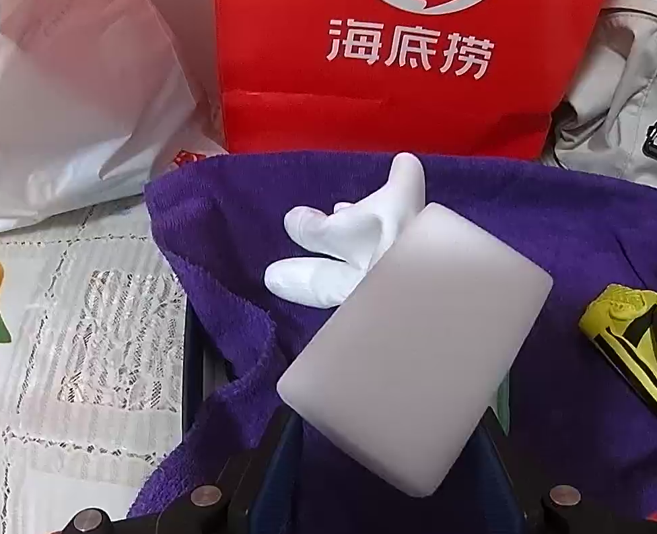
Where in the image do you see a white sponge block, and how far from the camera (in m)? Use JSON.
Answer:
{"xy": [417, 342], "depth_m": 0.108}

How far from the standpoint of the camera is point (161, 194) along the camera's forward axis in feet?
0.637

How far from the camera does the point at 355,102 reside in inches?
9.60

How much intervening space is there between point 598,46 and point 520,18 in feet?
0.364

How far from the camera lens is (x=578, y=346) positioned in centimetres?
19.1

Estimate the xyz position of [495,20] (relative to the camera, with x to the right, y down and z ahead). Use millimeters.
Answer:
(90, -146, 195)

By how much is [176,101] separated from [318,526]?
24.4 cm

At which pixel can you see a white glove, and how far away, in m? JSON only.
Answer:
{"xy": [349, 241], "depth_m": 0.165}

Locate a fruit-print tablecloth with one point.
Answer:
(19, 355)

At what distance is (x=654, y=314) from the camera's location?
188mm

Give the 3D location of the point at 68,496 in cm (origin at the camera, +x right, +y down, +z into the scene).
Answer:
(-11.7, 9.3, 13.3)

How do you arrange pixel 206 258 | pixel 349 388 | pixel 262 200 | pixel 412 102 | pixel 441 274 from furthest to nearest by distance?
pixel 412 102, pixel 262 200, pixel 206 258, pixel 441 274, pixel 349 388

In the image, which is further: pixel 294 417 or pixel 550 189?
pixel 550 189

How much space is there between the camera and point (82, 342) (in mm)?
181

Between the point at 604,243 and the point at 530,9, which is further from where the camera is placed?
the point at 604,243

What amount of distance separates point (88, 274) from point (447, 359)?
19.8 cm

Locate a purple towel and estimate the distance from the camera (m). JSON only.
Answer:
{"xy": [558, 234], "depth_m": 0.250}

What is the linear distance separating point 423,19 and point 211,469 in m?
0.237

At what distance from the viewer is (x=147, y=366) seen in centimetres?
17.6

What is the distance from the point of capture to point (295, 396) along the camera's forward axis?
0.335ft

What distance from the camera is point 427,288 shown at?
120mm
